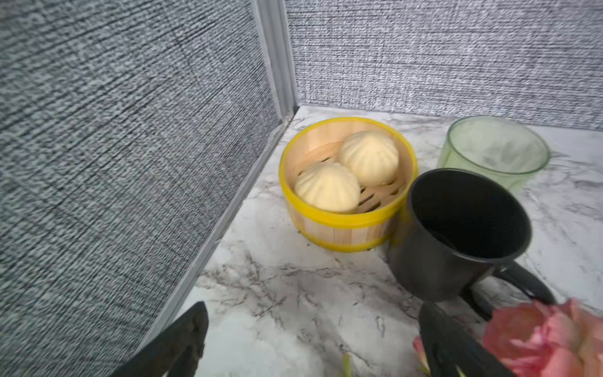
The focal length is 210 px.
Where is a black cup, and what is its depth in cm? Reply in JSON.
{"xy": [463, 228], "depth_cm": 19.7}
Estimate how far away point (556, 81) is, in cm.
33.4
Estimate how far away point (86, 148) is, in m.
0.187
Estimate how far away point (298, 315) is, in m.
0.211
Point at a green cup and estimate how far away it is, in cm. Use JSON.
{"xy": [513, 143], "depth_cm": 21.2}
